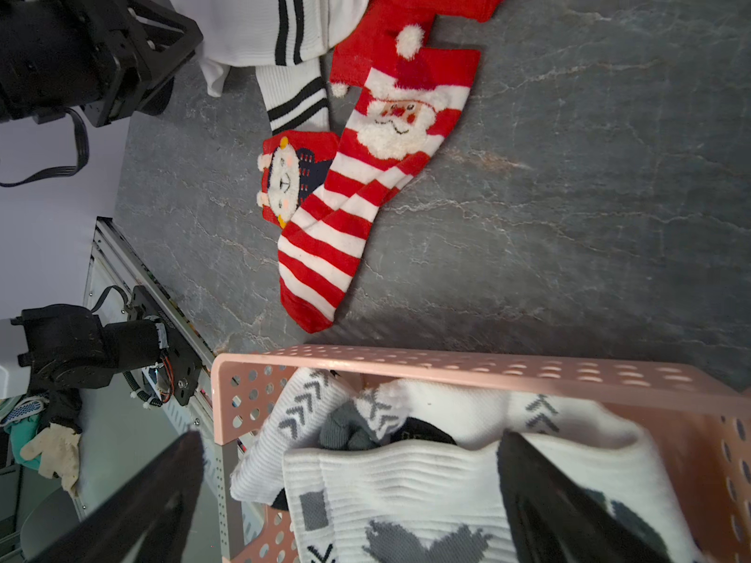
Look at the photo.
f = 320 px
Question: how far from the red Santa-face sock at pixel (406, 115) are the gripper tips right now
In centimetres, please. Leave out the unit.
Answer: 20.5

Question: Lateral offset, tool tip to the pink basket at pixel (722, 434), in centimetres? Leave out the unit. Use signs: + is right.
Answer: +16.3

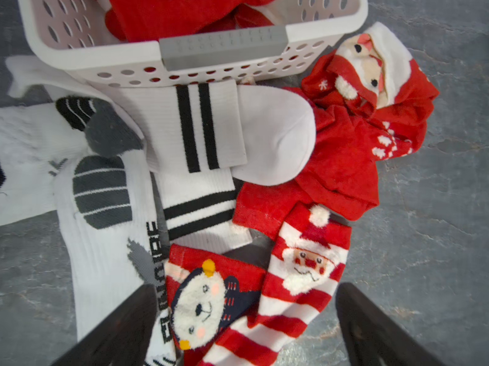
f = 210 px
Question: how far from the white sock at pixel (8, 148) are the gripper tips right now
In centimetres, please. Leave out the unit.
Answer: 21.1

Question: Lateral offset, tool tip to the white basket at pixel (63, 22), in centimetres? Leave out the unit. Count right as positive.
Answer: -11.7

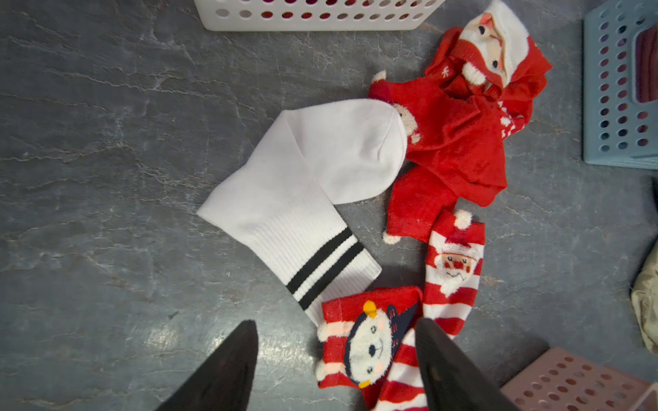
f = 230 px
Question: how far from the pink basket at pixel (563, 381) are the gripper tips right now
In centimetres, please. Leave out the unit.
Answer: 32.6

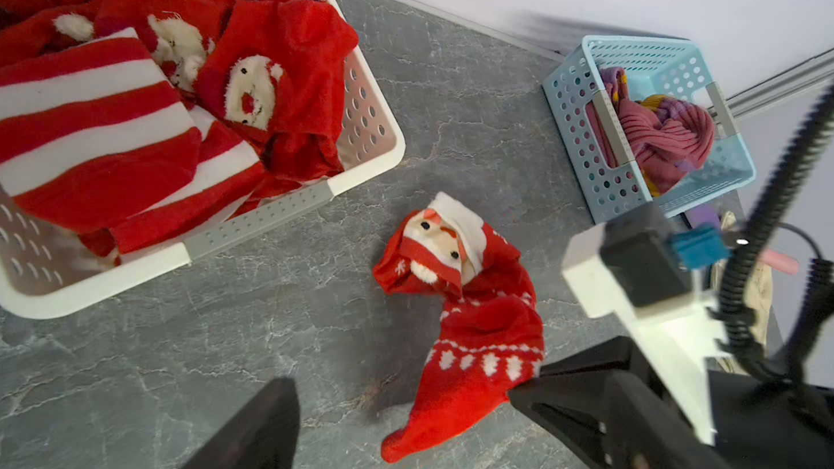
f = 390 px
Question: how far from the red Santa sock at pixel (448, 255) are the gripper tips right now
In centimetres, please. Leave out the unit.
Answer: 19.2

